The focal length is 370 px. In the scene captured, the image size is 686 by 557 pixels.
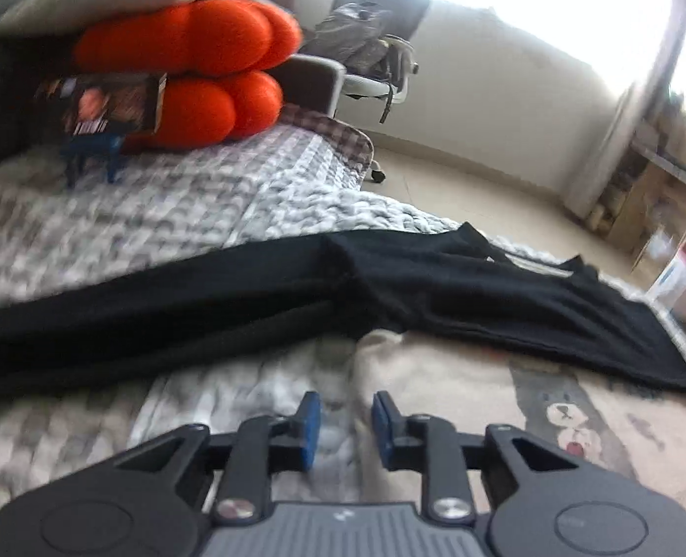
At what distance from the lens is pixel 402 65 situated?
1.38 metres

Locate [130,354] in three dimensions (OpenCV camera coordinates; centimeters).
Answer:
(-11.0, 3.7, 16.6)

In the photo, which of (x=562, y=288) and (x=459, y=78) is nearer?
(x=562, y=288)

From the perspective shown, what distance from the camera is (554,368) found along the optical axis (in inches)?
8.80

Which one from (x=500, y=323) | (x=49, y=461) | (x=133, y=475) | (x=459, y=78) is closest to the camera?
(x=133, y=475)

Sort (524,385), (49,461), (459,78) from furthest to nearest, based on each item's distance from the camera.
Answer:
(459,78) → (524,385) → (49,461)

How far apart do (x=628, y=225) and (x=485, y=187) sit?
105.7 cm

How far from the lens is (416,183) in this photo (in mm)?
1773

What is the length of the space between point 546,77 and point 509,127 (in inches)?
17.60

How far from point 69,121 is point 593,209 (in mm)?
2602

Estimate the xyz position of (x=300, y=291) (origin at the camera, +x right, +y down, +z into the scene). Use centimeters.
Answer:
(-2.3, 0.7, 20.2)

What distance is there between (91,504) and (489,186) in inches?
91.91

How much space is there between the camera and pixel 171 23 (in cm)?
35.2

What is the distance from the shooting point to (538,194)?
7.307ft

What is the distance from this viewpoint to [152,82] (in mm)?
336

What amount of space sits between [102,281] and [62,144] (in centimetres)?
23.3

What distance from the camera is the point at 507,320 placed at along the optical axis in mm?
241

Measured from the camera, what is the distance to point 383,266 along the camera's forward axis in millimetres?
224

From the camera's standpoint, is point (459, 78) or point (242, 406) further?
point (459, 78)

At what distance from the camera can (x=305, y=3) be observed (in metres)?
1.65

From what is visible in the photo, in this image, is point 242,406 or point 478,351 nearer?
point 242,406

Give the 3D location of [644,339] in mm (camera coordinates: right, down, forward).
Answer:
(299, 51, 271)

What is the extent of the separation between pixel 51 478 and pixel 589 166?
267.2cm
